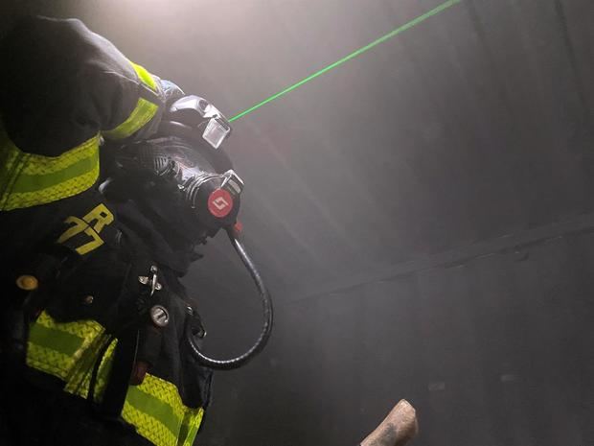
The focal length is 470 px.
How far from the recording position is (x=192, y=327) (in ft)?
4.20

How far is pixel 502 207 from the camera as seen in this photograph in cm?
262

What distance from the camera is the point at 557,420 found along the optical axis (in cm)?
209

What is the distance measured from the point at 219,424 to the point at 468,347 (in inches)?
62.2

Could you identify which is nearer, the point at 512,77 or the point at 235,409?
the point at 512,77

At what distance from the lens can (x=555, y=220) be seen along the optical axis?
2.59 metres

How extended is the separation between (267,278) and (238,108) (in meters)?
1.44

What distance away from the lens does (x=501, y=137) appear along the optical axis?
2289 millimetres

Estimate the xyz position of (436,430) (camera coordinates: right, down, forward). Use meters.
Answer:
(0.69, 1.02, 2.33)

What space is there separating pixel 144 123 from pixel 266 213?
5.57 ft

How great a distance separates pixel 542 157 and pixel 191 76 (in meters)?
1.75

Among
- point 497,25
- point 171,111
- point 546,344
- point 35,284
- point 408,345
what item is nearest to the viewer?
point 35,284

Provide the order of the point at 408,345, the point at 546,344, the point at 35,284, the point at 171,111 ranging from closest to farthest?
the point at 35,284 → the point at 171,111 → the point at 546,344 → the point at 408,345

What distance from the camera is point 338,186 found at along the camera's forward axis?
2.61 m

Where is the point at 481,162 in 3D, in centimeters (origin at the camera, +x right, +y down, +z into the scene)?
(94, -31, 242)

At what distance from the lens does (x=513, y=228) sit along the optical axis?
269 centimetres

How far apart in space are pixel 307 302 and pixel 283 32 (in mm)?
1936

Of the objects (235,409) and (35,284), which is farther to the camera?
(235,409)

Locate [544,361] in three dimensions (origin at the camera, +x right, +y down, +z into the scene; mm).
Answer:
(1173, 653, 2238)

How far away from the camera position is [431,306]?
2.75 m

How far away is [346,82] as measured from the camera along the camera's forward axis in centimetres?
212

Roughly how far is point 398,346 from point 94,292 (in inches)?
83.8

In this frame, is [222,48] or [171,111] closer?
[171,111]
